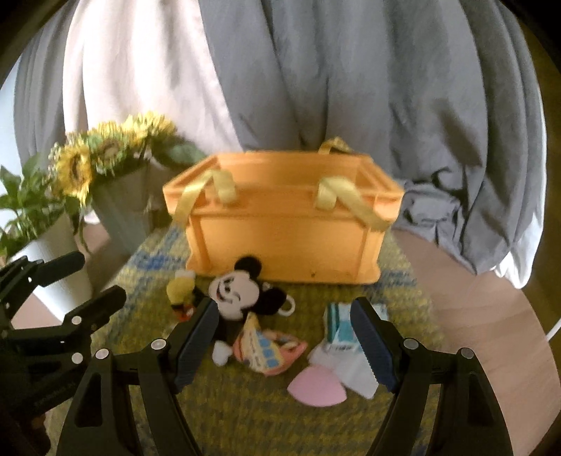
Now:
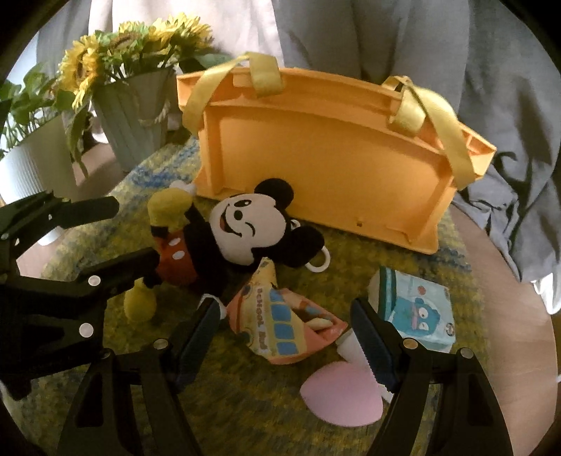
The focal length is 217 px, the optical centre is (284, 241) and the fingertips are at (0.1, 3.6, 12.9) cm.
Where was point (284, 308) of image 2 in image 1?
[266, 340]
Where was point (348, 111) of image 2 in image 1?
[285, 205]
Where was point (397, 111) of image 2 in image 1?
[316, 199]
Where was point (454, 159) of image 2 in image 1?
[365, 217]
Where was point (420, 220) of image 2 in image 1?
[357, 262]
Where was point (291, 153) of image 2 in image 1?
[253, 237]
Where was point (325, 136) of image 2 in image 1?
[274, 223]
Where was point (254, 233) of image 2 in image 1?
[240, 298]
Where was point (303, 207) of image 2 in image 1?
[270, 271]
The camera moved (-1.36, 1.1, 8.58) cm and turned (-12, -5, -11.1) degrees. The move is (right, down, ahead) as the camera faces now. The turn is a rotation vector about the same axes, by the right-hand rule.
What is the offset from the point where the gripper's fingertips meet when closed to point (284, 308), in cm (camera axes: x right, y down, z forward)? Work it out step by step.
Match in image 1: (266, 340)
Lens distortion: too large to triangulate
Depth by eye ≈ 10.9 cm
Right of the camera = (x - centre x) · depth / focal length = (284 - 284) · 10.9 / 217 = 0.0 cm
Down from the camera = (y - centre y) · depth / focal length = (308 - 241) · 10.9 / 217 = 3.4 cm
Offset = (right, down, depth) - fingertips = (0.0, 3.4, 10.9) - (0.1, 3.6, 12.9) = (-0.1, -0.2, -2.0) cm
Would the fingertips close on that exact spot? yes
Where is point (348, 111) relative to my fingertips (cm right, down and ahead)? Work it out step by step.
Match in image 1: (285, 205)
Lens distortion: too large to triangulate
Depth by eye ≈ 13.1 cm
Right of the camera ≈ 4.6 cm
Down from the camera ≈ -9.4 cm
Offset = (right, down, depth) - fingertips = (4.6, -9.4, 13.1) - (0.1, 3.6, 12.9) = (4.5, -13.0, 0.2) cm
Would the fingertips close on that exact spot? no
